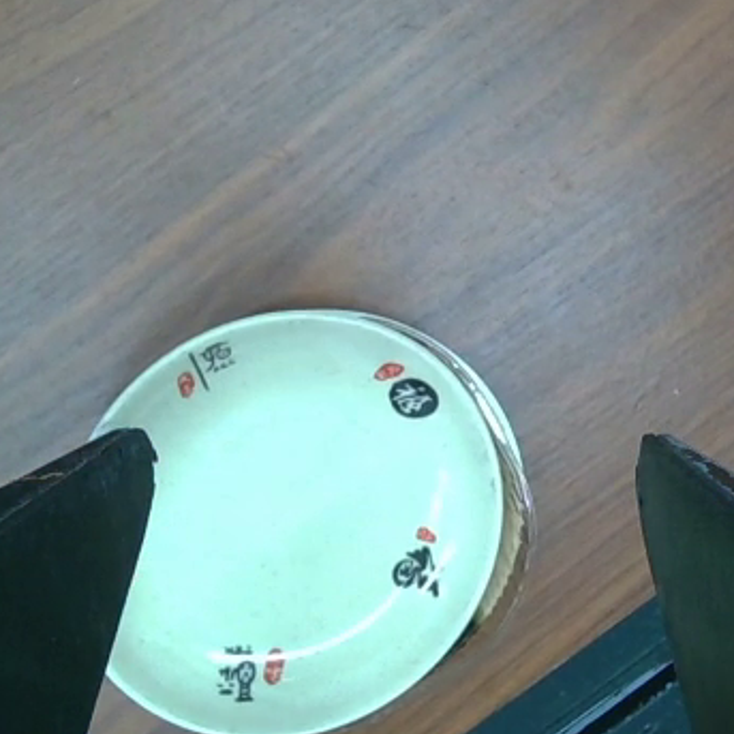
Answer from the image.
Say whether the cream plate at column 304, row 527 is left of the gripper. Answer yes or no. -> yes
Compute the depth of the cream plate at column 304, row 527 in camera coordinates. -> about 303mm
